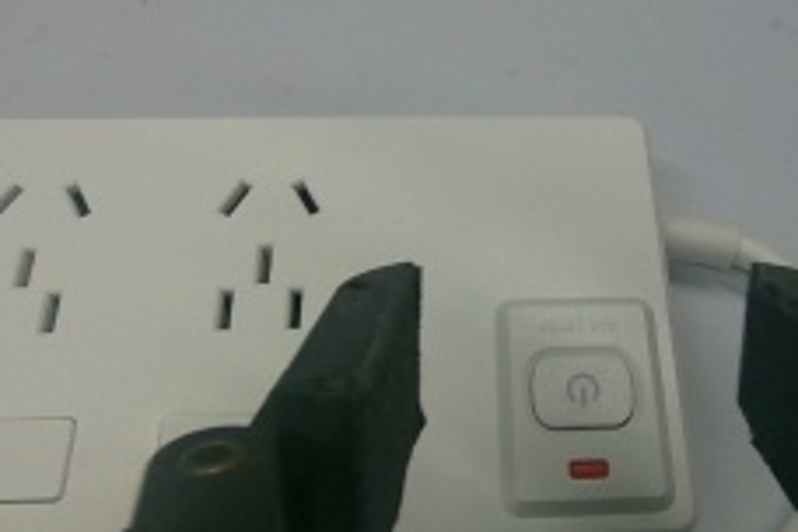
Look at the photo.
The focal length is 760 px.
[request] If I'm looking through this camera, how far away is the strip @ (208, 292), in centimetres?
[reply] Estimated at 14.2 cm.
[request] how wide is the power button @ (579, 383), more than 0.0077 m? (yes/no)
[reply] Yes
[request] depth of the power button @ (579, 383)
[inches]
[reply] Around 5.4 in.
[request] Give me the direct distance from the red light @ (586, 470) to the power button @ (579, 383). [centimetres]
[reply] Best guess: 1.5 cm.
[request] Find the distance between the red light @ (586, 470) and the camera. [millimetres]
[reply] 131 mm or so.
